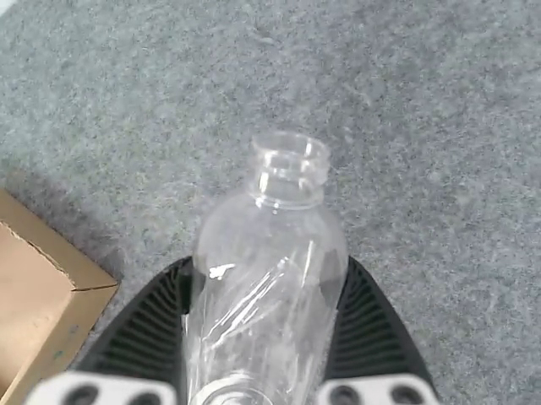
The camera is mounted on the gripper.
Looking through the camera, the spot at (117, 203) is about 33 cm away.
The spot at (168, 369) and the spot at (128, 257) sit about 26 cm from each other.
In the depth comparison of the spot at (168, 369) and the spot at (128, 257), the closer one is the spot at (168, 369).
